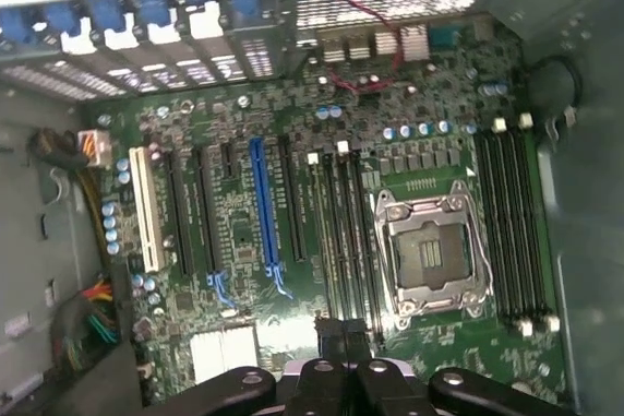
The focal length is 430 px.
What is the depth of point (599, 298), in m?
0.28
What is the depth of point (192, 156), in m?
0.31
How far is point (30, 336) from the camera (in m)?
0.23
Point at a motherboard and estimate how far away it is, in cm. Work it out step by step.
Pixel: (274, 206)
Endpoints: (131, 271), (541, 207)
Size in pixels = sqrt((541 - 131)^2 + (271 - 207)^2) = 415 px
Actual size: about 30.9 cm
Distance from the camera = focal length * actual size / size in pixels = 430 * 30.9 / 415 = 32.0 cm
